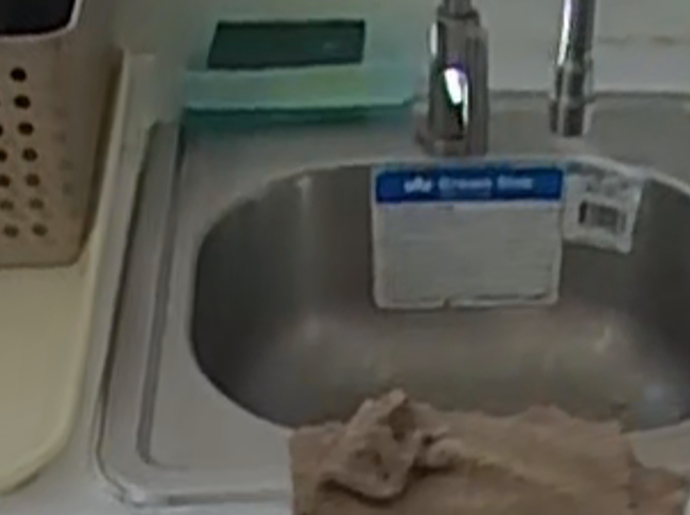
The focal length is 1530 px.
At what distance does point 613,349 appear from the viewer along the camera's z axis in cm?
94.9

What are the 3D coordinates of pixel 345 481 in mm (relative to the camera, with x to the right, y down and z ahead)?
(0, 93, 646)

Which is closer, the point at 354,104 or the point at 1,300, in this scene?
the point at 1,300

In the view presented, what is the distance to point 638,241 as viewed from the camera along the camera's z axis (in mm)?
917

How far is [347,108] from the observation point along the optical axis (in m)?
0.932

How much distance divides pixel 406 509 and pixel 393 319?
298 mm

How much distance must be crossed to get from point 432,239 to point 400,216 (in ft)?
0.086

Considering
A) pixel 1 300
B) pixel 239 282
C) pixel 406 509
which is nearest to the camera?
pixel 406 509

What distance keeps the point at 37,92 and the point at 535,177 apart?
31.0 cm

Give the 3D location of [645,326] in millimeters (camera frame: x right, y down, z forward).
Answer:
(184, 42, 931)

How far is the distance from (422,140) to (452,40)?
0.222 feet

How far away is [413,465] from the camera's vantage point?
2.141 feet

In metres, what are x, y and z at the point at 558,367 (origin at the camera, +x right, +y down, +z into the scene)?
(0.133, 0.069, 0.958)

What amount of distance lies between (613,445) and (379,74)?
0.319 meters

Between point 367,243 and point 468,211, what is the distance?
64 mm

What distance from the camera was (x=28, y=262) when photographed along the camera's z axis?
0.809 metres

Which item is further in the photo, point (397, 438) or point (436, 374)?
point (436, 374)

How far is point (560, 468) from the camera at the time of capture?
65.5 cm

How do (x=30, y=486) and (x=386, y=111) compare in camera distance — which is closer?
(x=30, y=486)

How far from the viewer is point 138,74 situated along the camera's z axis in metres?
0.988

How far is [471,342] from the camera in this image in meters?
0.952

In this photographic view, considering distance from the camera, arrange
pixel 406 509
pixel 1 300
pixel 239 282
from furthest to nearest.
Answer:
pixel 239 282, pixel 1 300, pixel 406 509

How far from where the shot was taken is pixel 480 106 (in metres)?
0.920
